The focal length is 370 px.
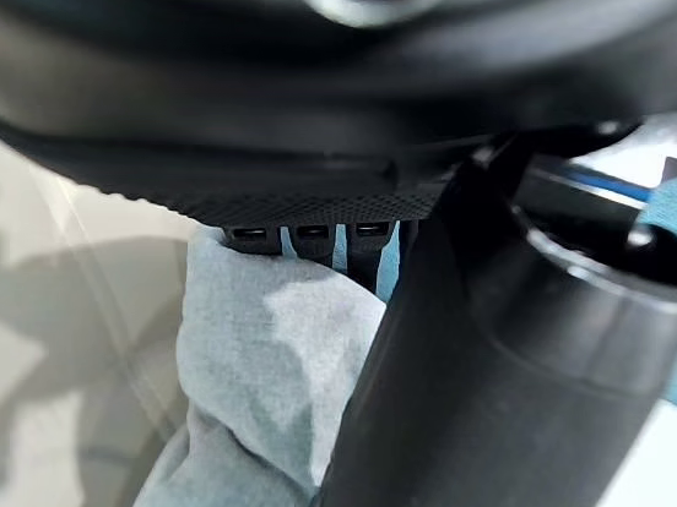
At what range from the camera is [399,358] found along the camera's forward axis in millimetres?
73

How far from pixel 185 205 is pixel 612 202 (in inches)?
3.17

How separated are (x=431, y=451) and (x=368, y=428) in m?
0.016

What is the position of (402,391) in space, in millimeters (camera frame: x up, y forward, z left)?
(-27, 71, -12)

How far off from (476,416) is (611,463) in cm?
2.5

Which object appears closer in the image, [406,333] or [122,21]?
[122,21]

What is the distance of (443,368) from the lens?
6.4 cm

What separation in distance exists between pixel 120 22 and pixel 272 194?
37 mm

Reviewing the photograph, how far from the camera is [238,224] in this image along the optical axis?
0.099 metres

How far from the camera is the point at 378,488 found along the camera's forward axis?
77 millimetres

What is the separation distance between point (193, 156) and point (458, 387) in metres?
0.059

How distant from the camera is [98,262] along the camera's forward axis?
0.220m

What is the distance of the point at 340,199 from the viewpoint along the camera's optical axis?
3.12 inches

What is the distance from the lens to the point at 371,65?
48 mm

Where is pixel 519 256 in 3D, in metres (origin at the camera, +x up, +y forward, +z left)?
(0.000, 0.054, -0.027)

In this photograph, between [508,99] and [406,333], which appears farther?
[406,333]

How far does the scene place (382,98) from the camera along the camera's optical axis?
0.051 meters

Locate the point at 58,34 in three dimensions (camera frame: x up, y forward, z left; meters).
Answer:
(0.027, 0.046, 0.034)

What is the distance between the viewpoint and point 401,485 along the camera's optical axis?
0.072 metres
